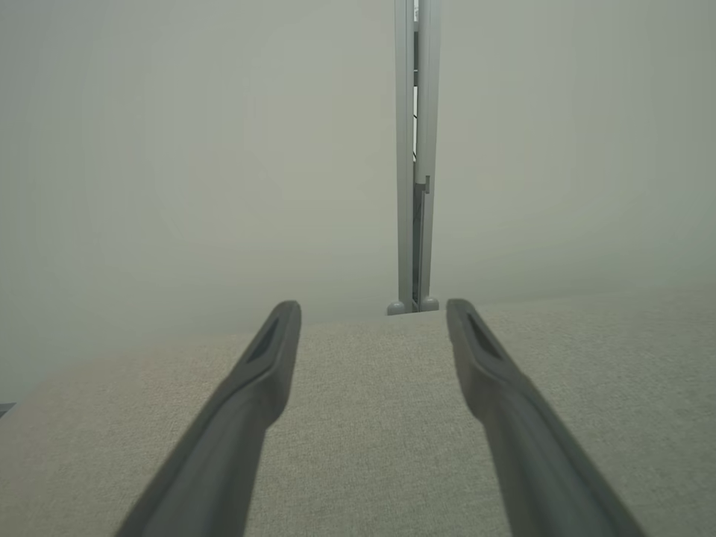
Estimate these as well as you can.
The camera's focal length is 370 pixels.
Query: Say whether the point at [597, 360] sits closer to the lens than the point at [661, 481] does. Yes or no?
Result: No
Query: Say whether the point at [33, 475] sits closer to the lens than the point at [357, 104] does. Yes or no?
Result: Yes
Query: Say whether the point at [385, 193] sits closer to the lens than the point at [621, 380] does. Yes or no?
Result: No
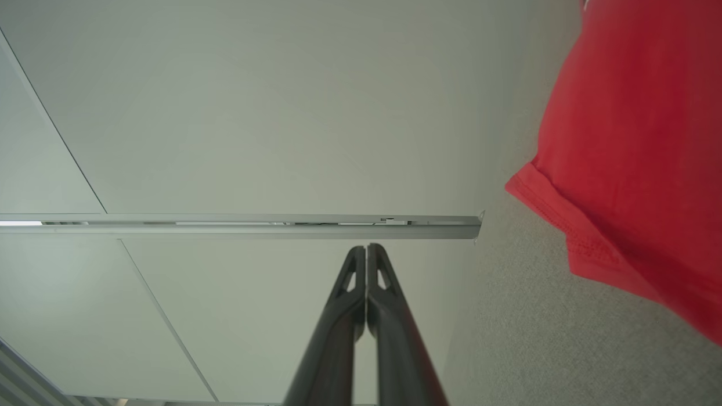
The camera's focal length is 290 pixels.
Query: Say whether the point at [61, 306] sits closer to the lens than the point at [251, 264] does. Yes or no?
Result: No
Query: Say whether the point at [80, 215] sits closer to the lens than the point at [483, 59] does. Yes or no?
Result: No
